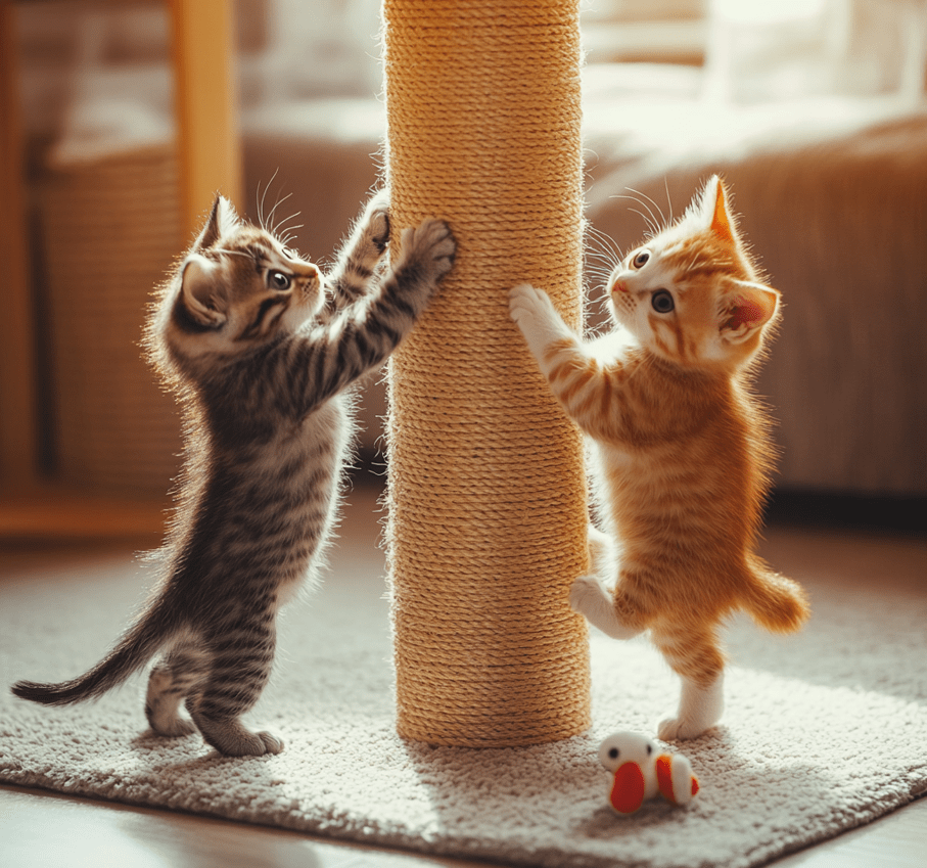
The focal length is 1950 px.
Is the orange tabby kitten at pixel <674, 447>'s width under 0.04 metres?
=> No.
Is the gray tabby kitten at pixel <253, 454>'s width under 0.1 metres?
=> Yes.
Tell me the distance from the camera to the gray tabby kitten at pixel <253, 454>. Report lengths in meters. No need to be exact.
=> 1.05 metres.
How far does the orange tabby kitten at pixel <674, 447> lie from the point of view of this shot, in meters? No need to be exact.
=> 1.04 metres.
